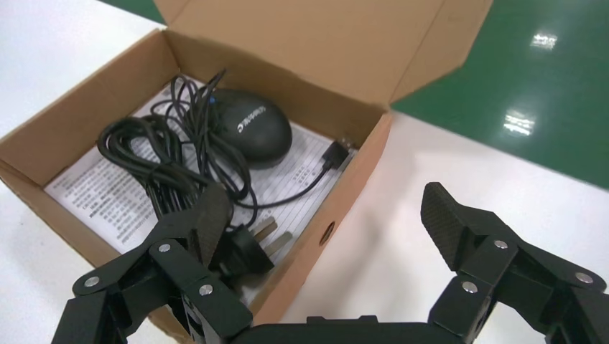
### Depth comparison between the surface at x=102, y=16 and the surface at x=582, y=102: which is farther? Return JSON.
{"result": "surface at x=102, y=16"}

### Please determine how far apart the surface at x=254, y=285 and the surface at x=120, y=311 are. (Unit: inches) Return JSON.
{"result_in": 5}

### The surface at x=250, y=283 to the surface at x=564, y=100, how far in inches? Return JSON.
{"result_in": 12}

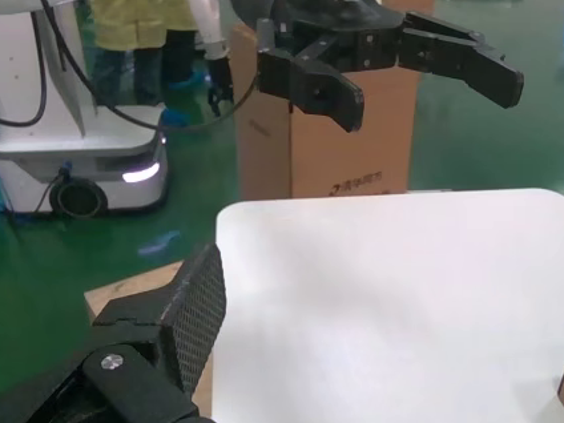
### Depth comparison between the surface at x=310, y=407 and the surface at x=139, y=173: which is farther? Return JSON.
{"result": "surface at x=139, y=173"}

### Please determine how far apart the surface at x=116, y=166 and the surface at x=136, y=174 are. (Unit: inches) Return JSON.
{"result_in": 4}

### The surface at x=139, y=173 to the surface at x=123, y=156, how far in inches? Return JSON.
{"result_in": 4}

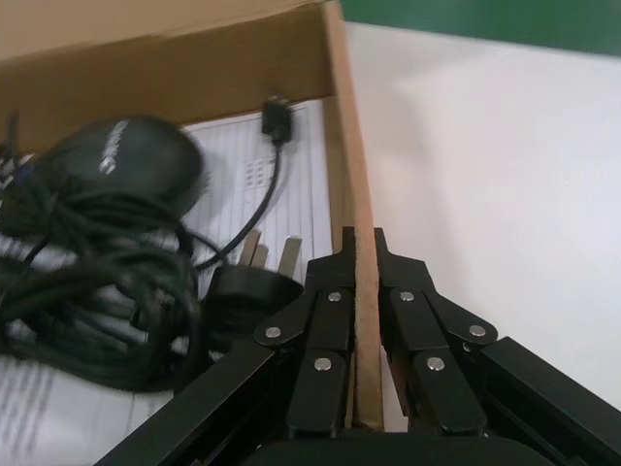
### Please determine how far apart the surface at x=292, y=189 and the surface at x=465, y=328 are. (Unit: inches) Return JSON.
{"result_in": 5}

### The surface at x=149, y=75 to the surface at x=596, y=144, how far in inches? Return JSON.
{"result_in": 9}

